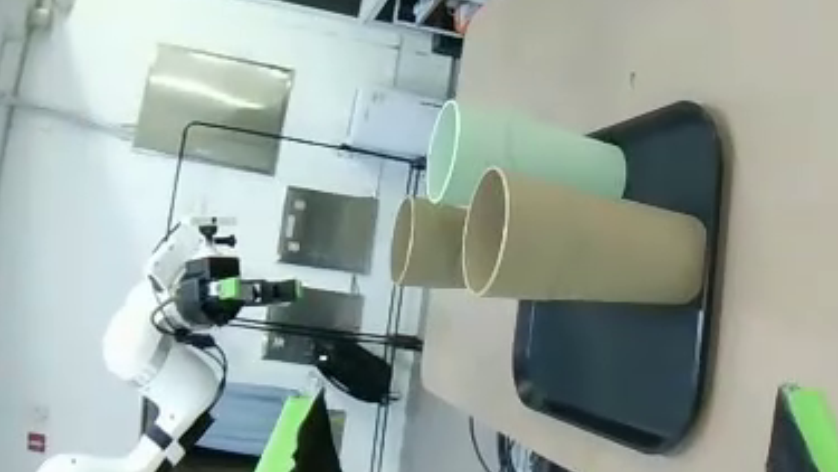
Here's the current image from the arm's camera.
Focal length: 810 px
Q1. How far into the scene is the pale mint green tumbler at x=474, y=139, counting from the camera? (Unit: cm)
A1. The depth is 62.5 cm.

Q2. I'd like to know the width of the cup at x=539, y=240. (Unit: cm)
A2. My estimate is 6.7 cm.

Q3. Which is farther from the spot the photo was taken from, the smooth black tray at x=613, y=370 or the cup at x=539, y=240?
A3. The smooth black tray sits farther back.

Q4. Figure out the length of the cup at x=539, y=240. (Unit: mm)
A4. 167 mm end to end.

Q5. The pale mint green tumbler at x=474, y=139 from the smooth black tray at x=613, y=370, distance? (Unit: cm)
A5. Straight line: 22.2 cm.

